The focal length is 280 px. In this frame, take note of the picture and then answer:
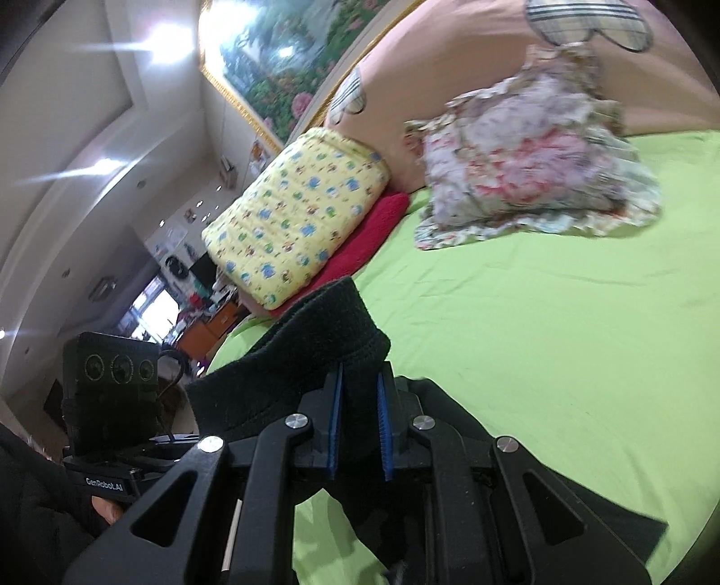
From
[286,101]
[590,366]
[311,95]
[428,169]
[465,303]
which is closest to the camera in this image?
[590,366]

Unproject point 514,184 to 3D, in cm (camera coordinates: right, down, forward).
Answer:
(22.4, -16.1, 32.8)

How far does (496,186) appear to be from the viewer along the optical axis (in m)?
0.357

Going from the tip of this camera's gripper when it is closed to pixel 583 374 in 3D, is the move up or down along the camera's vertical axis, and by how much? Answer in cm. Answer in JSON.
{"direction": "down", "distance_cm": 3.0}

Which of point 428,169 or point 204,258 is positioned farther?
point 204,258

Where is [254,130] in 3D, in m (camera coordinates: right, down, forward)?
(-0.631, -1.024, 1.408)

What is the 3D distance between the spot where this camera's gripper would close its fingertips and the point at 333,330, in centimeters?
2.5

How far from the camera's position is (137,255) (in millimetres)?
3256

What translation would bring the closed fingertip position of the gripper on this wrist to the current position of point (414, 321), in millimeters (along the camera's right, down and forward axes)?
(81, -1, 262)

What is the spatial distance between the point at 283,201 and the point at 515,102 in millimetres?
582

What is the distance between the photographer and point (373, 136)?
0.624 metres

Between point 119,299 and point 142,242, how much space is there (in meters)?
2.149

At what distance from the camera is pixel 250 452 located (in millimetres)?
69

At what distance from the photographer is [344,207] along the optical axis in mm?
680

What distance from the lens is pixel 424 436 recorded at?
7.2 centimetres

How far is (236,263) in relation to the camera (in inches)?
24.84

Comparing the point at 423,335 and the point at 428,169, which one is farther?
the point at 428,169

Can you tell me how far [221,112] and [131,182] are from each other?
1.130m

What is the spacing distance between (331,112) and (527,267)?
0.676 meters

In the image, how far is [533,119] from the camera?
264 mm

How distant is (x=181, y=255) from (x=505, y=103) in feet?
10.130

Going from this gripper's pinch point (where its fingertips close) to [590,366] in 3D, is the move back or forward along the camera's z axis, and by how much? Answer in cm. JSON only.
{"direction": "forward", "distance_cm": 4.0}

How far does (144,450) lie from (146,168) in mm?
2734

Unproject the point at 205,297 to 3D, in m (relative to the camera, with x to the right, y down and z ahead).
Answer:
(-1.606, 0.012, 2.631)

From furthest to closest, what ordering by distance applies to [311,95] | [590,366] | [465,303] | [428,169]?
[311,95], [428,169], [465,303], [590,366]

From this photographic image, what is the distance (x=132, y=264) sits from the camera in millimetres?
3290

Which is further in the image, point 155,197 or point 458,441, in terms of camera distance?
point 155,197
